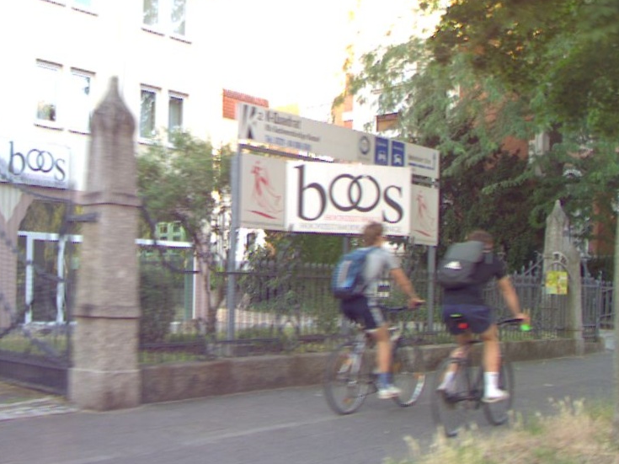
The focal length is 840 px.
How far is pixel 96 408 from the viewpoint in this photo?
24.4 feet

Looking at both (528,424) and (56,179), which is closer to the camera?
(528,424)

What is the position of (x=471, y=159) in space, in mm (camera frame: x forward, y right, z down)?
(28809, 4909, -2167)

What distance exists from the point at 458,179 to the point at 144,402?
22553 mm

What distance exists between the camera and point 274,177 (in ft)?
40.2

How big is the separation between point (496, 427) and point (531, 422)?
0.29 meters

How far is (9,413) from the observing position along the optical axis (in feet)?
22.4

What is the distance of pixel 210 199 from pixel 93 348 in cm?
537

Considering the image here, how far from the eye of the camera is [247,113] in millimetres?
11755

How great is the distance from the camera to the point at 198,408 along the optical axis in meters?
7.89

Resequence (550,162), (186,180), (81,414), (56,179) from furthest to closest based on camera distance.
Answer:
(550,162) → (186,180) → (56,179) → (81,414)

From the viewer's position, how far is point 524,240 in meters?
28.6

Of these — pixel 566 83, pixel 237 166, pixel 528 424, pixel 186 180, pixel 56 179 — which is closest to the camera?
pixel 528 424

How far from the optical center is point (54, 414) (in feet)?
22.7

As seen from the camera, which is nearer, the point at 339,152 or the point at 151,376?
the point at 151,376

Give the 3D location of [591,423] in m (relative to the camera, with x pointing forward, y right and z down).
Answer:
(7.72, 2.31, 1.57)

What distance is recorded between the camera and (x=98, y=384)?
7631 millimetres

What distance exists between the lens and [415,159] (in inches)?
608

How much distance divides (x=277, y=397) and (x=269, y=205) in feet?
12.9

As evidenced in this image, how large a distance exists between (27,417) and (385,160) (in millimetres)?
9041

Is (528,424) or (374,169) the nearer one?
(528,424)

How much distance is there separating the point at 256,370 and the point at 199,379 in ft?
3.11

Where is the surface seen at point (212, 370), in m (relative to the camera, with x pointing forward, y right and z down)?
(8.99, -1.05, 1.43)
